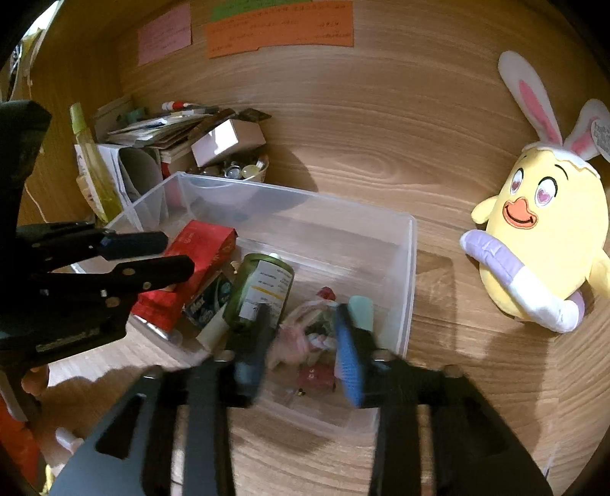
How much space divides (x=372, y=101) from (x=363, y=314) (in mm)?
228

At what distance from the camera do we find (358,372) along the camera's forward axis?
0.227 feet

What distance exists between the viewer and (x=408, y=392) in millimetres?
55

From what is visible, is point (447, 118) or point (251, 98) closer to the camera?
point (447, 118)

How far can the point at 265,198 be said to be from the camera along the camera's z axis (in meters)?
0.212

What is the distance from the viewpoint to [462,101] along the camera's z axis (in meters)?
0.172

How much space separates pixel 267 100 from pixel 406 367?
1.041 ft

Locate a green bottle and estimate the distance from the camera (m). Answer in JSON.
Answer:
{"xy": [263, 289], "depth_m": 0.153}

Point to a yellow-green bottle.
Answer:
(95, 168)

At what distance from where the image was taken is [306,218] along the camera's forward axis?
20.9 cm

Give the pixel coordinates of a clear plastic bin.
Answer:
(305, 198)

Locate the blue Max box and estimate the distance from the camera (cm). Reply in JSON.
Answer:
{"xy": [207, 305], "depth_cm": 17.9}

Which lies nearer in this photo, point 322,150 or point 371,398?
point 371,398

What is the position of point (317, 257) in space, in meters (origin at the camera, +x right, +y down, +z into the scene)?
(0.017, 0.004, 0.237)

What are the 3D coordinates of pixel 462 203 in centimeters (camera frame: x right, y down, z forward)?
(21.1, -6.5, 25.1)

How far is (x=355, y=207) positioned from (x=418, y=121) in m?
0.148

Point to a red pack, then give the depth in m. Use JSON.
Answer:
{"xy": [202, 248], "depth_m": 0.212}

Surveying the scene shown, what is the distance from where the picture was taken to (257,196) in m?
0.213

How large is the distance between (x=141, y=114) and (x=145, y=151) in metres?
0.193

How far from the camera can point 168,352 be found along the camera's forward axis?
0.164 m

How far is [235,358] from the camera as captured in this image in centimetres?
7.4

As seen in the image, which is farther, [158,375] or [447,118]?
[447,118]
